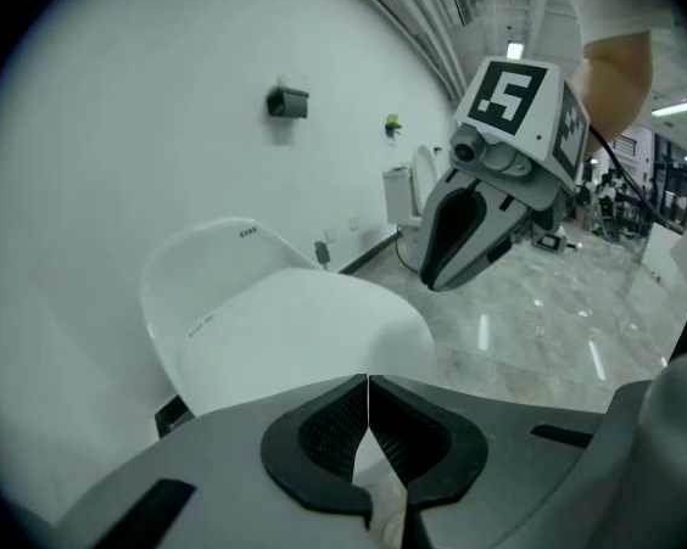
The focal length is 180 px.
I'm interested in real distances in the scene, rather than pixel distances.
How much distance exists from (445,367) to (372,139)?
1.614 metres

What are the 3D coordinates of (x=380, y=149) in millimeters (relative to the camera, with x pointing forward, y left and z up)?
(1406, -297, 1089)

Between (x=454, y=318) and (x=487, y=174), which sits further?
(x=454, y=318)

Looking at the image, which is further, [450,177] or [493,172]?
[450,177]

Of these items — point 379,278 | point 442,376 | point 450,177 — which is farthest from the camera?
point 379,278

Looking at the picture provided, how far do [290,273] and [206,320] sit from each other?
0.217 metres

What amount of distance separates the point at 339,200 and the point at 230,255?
88.4 cm

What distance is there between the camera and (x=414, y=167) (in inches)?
37.47

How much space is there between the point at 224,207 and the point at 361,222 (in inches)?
37.60

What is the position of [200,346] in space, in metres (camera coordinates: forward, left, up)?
(0.281, 0.262, -0.125)

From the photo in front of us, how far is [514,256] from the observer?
1.225 meters

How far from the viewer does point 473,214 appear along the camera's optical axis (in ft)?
0.504

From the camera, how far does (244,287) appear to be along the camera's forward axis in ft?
1.417

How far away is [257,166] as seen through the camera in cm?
72.4

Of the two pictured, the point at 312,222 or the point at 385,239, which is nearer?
the point at 312,222

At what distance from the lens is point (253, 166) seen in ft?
2.336

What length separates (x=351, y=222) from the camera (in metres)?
1.296

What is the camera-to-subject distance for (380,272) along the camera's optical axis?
1.360 m

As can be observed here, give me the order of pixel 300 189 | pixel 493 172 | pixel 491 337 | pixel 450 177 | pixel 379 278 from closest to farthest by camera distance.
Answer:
1. pixel 493 172
2. pixel 450 177
3. pixel 491 337
4. pixel 300 189
5. pixel 379 278

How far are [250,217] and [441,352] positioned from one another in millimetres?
1001

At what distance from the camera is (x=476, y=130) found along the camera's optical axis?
0.097 meters

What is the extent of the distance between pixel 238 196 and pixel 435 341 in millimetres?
1048

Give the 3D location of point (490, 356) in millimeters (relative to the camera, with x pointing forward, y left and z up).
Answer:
(579, -600, -336)
